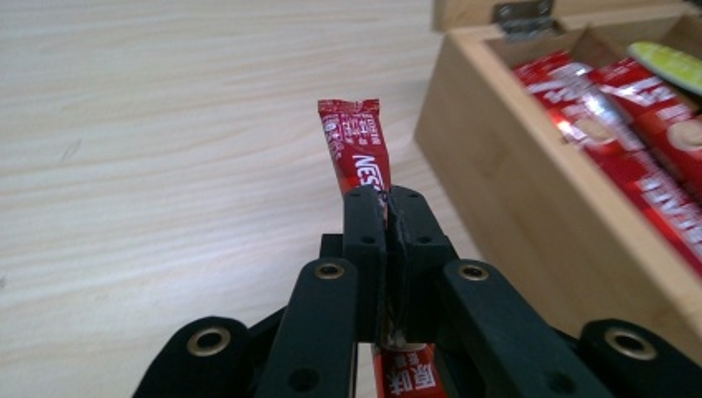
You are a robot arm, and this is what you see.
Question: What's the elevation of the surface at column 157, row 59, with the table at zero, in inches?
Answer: 0.0

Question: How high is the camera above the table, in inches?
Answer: 6.5

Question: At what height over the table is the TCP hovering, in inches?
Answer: 2.7

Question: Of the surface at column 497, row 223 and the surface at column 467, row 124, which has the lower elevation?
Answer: surface at column 497, row 223

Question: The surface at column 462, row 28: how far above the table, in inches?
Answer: 2.9

